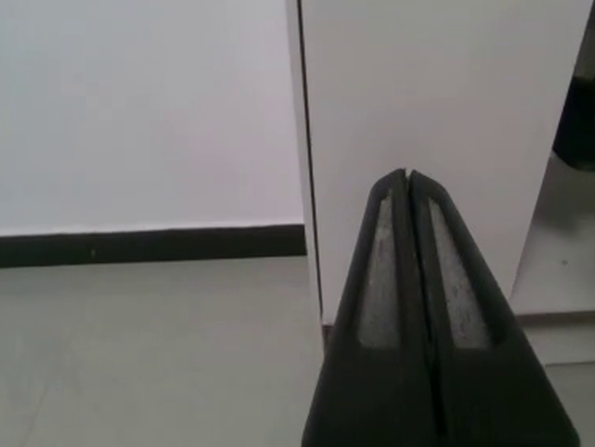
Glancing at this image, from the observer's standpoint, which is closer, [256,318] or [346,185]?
[346,185]

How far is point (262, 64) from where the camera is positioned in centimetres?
71.1

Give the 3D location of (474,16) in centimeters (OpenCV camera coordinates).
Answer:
(14.0, -16.4, 39.3)

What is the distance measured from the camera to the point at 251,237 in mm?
903

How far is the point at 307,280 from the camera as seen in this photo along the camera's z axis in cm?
88.6

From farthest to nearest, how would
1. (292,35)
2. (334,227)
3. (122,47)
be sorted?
(122,47), (334,227), (292,35)

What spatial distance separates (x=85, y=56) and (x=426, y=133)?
48.8cm

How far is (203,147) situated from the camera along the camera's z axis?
2.630ft

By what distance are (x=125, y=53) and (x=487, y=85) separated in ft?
1.60

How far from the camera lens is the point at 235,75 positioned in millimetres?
724

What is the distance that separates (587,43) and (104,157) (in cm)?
71.9

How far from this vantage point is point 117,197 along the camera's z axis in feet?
2.85

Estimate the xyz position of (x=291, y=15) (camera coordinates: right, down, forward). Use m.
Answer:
(-0.004, -0.156, 0.389)

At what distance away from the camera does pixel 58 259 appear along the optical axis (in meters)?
0.94

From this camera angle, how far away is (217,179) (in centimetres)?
83.9

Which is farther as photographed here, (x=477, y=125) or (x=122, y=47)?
(x=122, y=47)

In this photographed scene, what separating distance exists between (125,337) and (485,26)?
2.287 feet

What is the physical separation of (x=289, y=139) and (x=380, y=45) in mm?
385

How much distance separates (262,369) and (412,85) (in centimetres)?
50.4

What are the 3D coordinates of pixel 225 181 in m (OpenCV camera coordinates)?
(-0.111, -0.067, 0.841)

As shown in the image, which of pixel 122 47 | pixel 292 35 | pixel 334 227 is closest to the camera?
pixel 292 35

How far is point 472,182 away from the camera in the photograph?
50.2 cm
